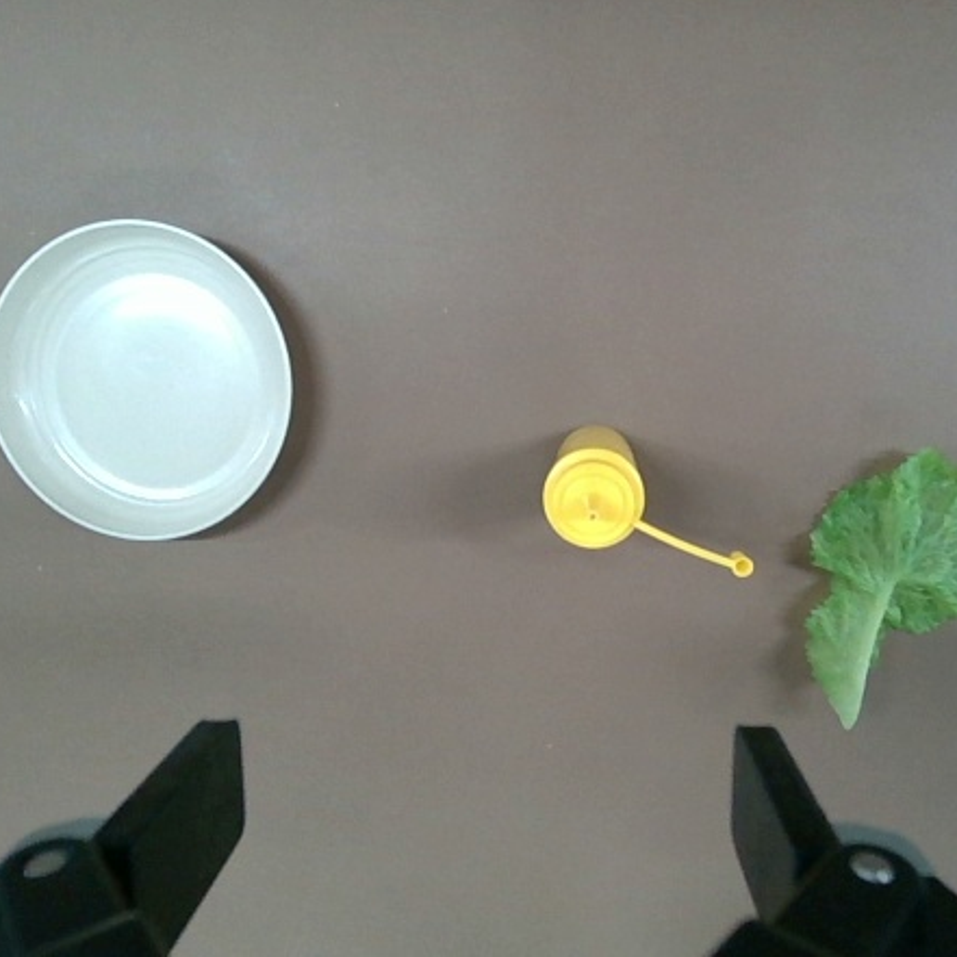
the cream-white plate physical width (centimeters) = 20
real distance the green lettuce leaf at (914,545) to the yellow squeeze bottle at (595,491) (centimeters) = 24
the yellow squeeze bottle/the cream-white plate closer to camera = yellow squeeze bottle
